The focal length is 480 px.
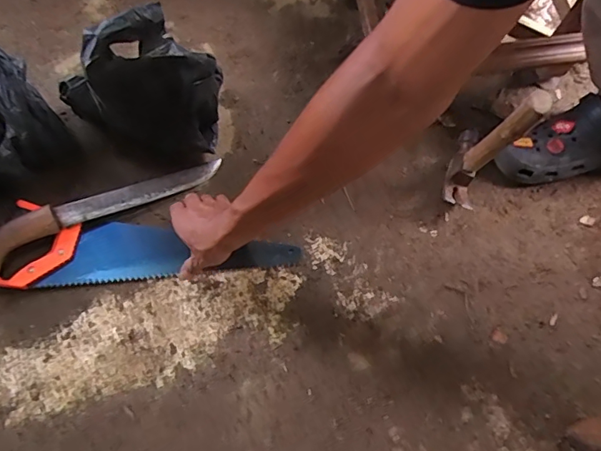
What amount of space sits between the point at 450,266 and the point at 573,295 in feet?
0.511

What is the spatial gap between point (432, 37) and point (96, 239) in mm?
524

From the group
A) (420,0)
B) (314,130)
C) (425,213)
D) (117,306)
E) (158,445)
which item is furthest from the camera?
(425,213)

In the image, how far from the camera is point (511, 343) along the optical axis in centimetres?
61.1

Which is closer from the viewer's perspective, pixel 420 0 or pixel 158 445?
pixel 420 0

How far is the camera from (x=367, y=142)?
370 millimetres

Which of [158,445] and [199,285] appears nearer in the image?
[158,445]

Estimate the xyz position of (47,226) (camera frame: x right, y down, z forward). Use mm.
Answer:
(-337, 1, 623)

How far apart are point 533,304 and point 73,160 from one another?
0.652m

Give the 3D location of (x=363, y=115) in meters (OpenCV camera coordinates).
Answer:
(0.046, -0.082, 0.355)

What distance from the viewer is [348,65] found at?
1.142 ft

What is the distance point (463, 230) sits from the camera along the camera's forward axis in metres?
0.675

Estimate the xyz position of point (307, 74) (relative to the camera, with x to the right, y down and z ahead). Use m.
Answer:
(0.011, -0.237, 0.744)

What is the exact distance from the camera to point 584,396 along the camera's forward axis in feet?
1.915

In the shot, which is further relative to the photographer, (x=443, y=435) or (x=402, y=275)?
(x=402, y=275)

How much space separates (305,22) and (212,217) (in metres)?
0.421

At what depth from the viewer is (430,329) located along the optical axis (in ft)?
2.017

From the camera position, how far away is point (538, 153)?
667 mm

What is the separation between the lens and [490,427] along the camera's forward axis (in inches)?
22.53

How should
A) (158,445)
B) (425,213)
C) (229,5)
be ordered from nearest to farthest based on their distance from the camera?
(158,445)
(425,213)
(229,5)

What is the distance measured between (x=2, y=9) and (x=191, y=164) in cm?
45.0

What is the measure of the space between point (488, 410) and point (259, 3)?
0.698 meters

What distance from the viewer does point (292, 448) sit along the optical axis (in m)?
0.566
